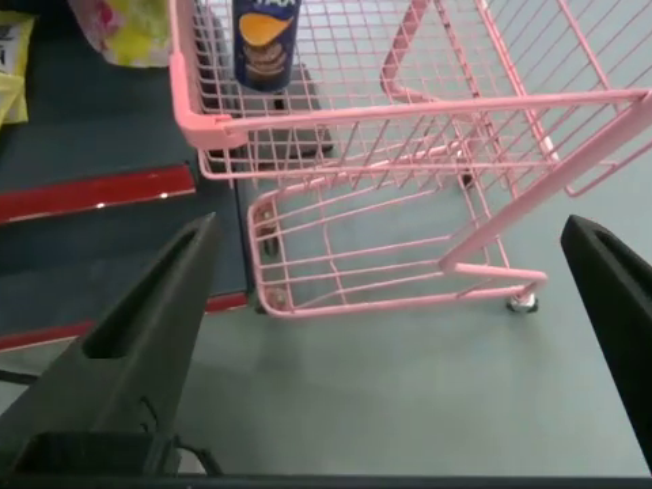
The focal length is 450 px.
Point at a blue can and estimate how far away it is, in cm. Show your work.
Position in the image: (265, 53)
Endpoints: (234, 46), (294, 46)
Apparent size = 294 - 234 = 60 px
Real size: about 5.9 cm
Depth = focal length * real size / apparent size = 450 * 5.9 / 60 = 44.2 cm
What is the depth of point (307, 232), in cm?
107.3
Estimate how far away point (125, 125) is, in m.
0.58
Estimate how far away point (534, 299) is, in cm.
105.0
